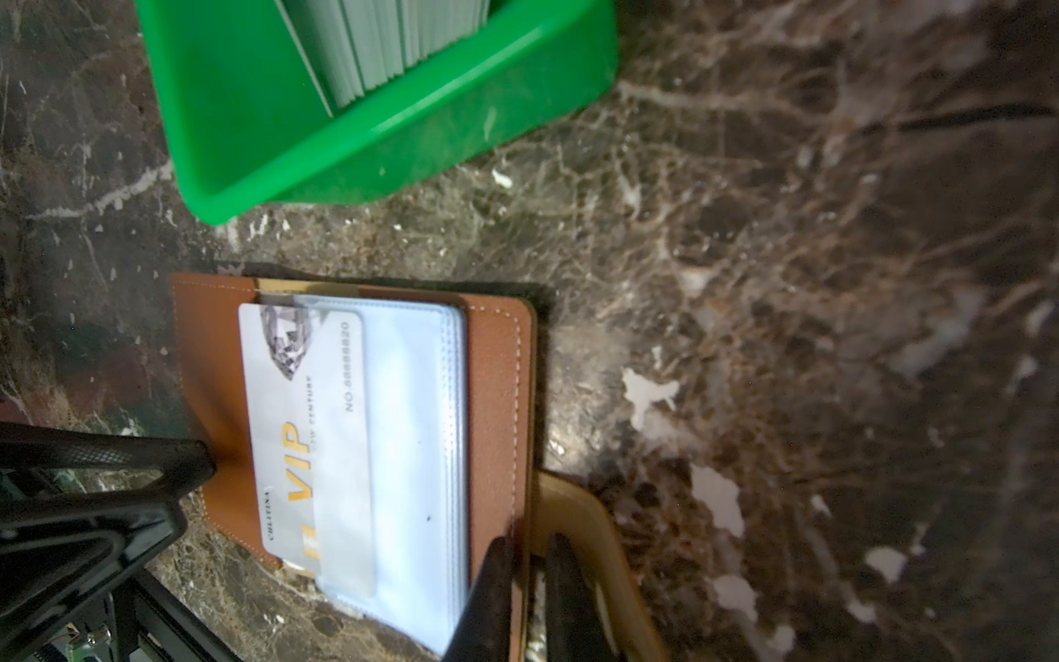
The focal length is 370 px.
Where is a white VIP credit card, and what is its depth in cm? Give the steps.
Pixel: (303, 346)
Opposite edges: (299, 307), (313, 572)
Apparent span = sqrt((313 - 299)^2 + (572 - 307)^2) = 265 px
Real span: about 8.5 cm
Distance = focal length * real span / apparent span = 370 * 8.5 / 265 = 11.9 cm
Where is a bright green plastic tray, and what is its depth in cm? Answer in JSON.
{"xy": [259, 145], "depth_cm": 8.8}
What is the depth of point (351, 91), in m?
0.096
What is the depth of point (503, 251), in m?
0.093
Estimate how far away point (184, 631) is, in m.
0.211
